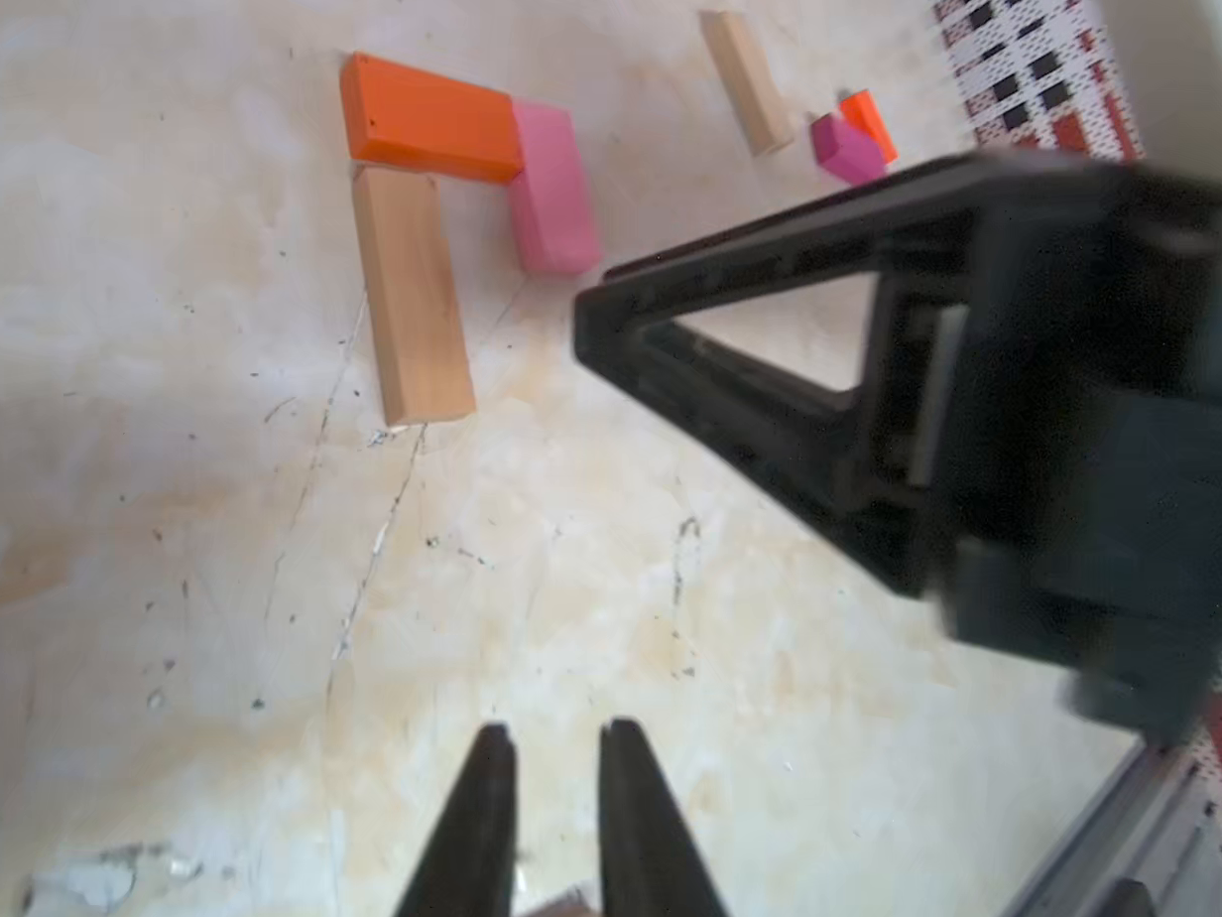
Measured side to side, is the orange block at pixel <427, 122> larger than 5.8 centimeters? no
